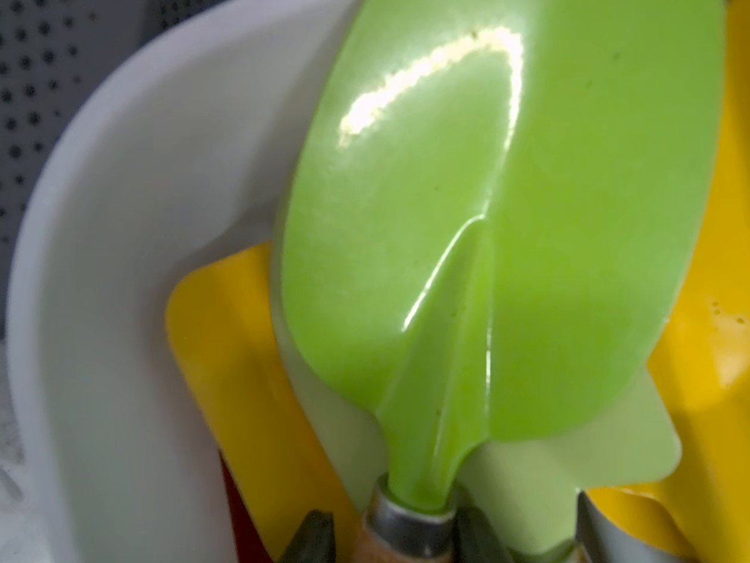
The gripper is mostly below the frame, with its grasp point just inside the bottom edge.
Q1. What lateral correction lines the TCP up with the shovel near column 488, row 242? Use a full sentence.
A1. The off-center distance of the shovel near column 488, row 242 from the gripper centerline is 0.7 inches right.

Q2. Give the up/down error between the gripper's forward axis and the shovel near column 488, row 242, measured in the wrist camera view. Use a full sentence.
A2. In gripper coordinates, the vertical delta from the gripper's pointing axis to the shovel near column 488, row 242 is 2.6 inches up.

